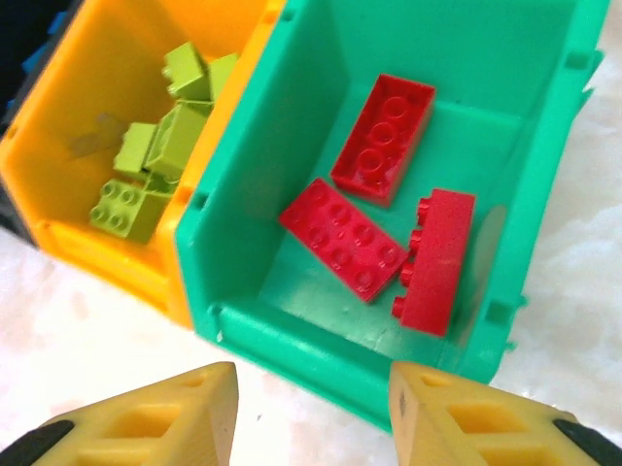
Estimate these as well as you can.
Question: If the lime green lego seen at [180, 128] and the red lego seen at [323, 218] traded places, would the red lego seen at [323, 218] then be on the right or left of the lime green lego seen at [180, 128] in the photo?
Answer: left

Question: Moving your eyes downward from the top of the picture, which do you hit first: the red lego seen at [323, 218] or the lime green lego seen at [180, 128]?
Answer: the lime green lego

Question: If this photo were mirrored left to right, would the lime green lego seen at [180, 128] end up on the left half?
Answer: no

